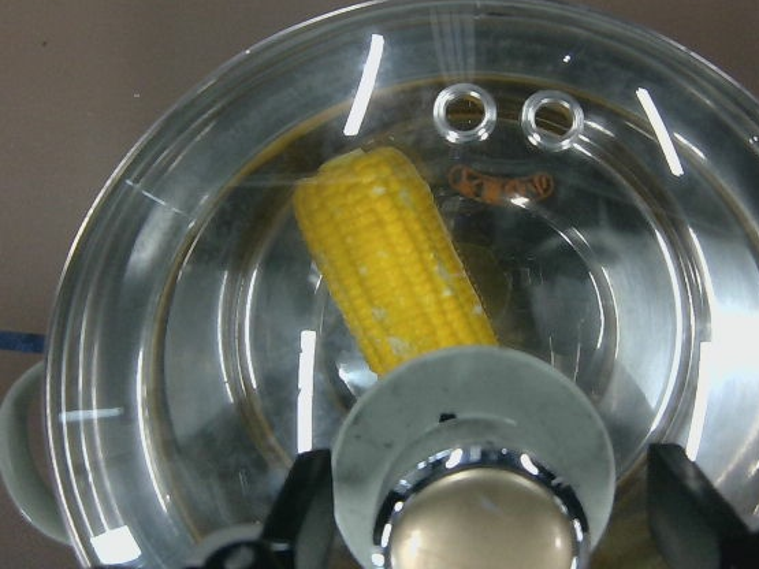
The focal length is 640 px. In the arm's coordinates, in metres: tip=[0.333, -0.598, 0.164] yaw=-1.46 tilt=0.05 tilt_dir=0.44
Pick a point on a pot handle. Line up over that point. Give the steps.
Pot handle: pixel (29, 490)
Spot straight below the gripper: (487, 469)
Offset right in the picture ≈ -0.147 m
Offset up in the picture ≈ -0.024 m
Picture right, in the arm's axes = (cos(yaw), sin(yaw)) = (cos(-1.46), sin(-1.46)) = (0.111, -0.994)
Picture up, in the arm's axes = (-sin(yaw), cos(yaw)) = (0.994, 0.111)
Move = offset right × picture right + offset up × picture up = -0.147 × (0.111, -0.994) + (-0.024) × (0.994, 0.111) = (-0.040, 0.143) m
New position = tip + move = (0.333, -0.598) + (-0.040, 0.143) = (0.293, -0.455) m
Length of the move = √((-0.040)² + 0.143²) = 0.148 m
Already lined up (within 0.02 m)? 0.148 ≥ 0.02, so no
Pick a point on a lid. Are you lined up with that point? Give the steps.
Lid: pixel (648, 241)
Spot straight below the gripper: (487, 469)
Offset right in the picture ≈ 0.072 m
Offset up in the picture ≈ 0.049 m
Picture right, in the arm's axes = (cos(yaw), sin(yaw)) = (cos(-1.46), sin(-1.46)) = (0.111, -0.994)
Picture up, in the arm's axes = (-sin(yaw), cos(yaw)) = (0.994, 0.111)
Move = offset right × picture right + offset up × picture up = 0.072 × (0.111, -0.994) + 0.049 × (0.994, 0.111) = (0.057, -0.066) m
New position = tip + move = (0.333, -0.598) + (0.057, -0.066) = (0.390, -0.664) m
Length of the move = √(0.057² + (-0.066)²) = 0.087 m
Lined up (within 0.02 m)? 0.087 ≥ 0.02, so no
